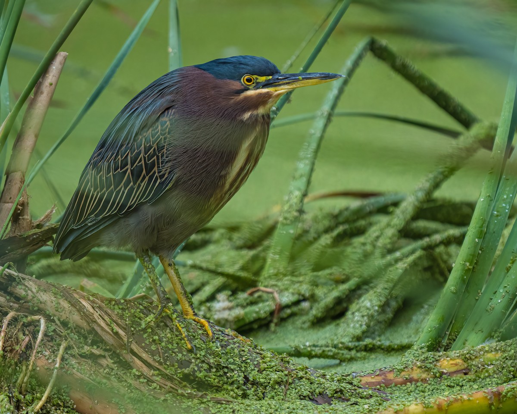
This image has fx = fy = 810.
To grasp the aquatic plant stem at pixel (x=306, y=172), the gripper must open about 1.3 cm.
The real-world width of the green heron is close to 9.5 cm.
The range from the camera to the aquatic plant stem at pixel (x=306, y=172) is 74.7 cm.
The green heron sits 53.9 cm from the camera.
